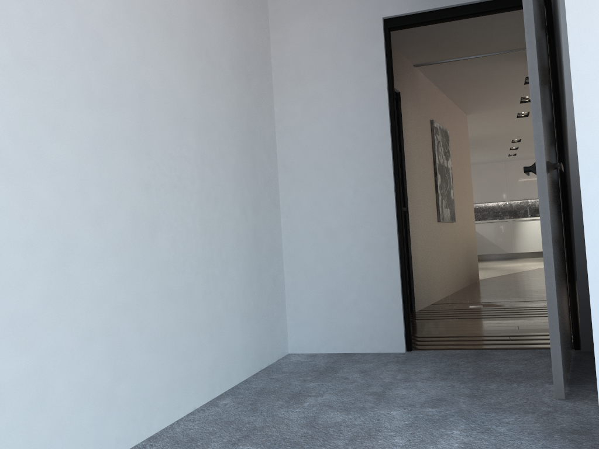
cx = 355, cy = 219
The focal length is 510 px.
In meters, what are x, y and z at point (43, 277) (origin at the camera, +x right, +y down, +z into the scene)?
(-0.95, 0.18, 1.57)

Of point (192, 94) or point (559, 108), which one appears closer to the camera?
point (192, 94)

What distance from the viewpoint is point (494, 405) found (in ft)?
6.83

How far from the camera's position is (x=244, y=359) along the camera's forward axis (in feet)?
9.05

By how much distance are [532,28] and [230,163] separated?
5.32 ft

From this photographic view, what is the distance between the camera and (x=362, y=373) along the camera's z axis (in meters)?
2.72

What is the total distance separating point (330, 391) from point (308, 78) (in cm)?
197

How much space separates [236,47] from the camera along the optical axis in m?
2.94

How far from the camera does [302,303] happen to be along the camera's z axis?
131 inches

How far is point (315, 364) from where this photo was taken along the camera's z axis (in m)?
2.99

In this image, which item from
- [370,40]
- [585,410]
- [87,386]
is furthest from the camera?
[370,40]

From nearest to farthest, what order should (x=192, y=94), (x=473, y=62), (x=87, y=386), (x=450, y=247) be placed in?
(x=87, y=386) < (x=192, y=94) < (x=473, y=62) < (x=450, y=247)

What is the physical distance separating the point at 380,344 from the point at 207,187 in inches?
56.6

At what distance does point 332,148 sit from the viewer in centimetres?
330

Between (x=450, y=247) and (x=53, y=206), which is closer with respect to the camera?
(x=53, y=206)

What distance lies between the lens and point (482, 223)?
13.1 m

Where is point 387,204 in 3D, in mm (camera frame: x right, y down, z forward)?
(196, -94, 3200)

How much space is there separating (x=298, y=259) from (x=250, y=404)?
119 cm

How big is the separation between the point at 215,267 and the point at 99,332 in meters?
0.81

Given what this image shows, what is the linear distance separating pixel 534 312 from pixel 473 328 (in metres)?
0.84

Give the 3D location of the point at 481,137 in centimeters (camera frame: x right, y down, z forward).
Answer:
(235, -155, 967)

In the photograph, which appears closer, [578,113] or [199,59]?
[578,113]

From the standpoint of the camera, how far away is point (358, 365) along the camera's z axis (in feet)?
9.50
